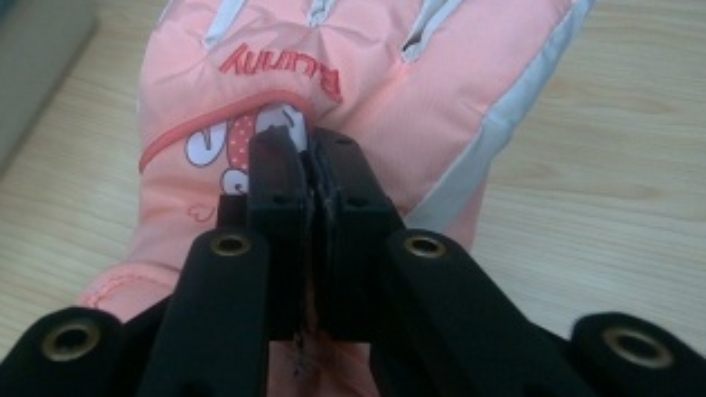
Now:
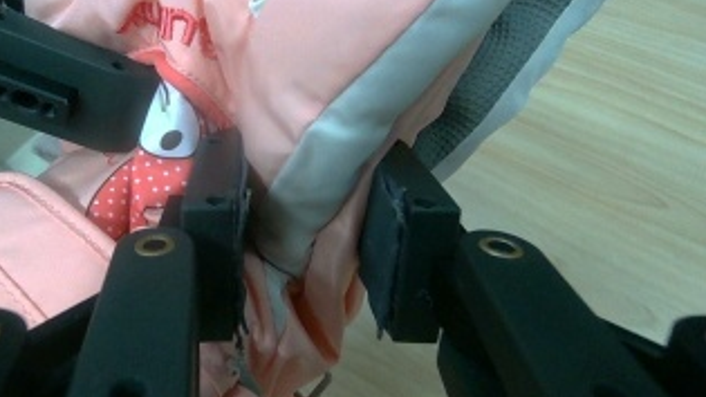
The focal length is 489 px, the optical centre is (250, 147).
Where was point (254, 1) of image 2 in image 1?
moved
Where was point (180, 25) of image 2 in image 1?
moved
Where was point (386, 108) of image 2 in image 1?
moved
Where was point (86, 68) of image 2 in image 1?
moved
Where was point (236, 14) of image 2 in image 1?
moved
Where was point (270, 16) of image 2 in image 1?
moved
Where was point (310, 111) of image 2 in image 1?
moved
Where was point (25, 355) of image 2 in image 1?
on the gripper
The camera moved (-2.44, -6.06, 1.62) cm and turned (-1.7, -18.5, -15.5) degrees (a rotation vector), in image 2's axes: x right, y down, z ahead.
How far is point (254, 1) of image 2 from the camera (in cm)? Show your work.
Same point in image 1: it moved, so can't triangulate
Estimated depth ≈ 7.8 cm
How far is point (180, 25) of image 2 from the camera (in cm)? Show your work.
Same point in image 1: it moved, so can't triangulate
Estimated depth ≈ 9.9 cm
